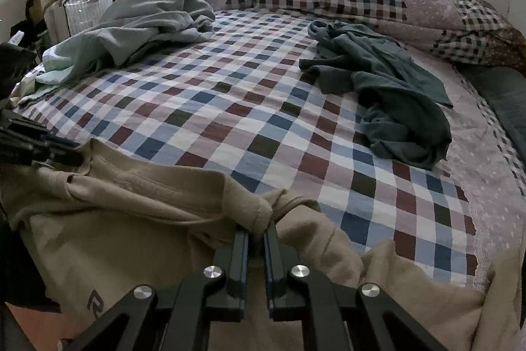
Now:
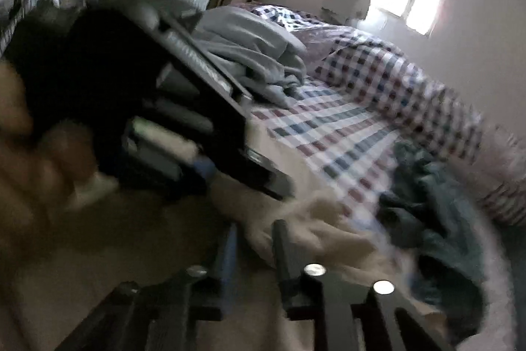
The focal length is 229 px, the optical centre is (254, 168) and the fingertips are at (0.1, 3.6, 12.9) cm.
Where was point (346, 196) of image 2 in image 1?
[268, 74]
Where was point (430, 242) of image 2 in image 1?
[358, 78]
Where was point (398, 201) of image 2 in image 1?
[317, 60]
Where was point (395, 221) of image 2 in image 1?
[319, 75]
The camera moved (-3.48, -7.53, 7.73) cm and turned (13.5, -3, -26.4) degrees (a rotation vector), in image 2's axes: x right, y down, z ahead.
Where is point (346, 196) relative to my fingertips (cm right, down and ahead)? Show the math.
In image 1: (268, 74)
Lens distortion: too large to triangulate
Depth ~ 27.9 cm
Right of the camera ~ 11.9 cm
Down from the camera ~ 3.6 cm
Offset = (right, down, depth) - fingertips = (11.9, 3.6, 27.9) - (0.1, 3.6, 12.9) = (11.8, 0.0, 15.0) cm
Between the fingers? no
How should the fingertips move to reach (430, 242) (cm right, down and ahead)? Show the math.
In image 1: (358, 78)
Lens distortion: too large to triangulate
Depth ~ 21.7 cm
Right of the camera ~ 22.6 cm
Down from the camera ~ 9.5 cm
Offset = (right, down, depth) - fingertips = (22.6, 9.5, 21.7) - (0.1, 3.6, 12.9) = (22.5, 5.9, 8.8) cm
Between the fingers? no
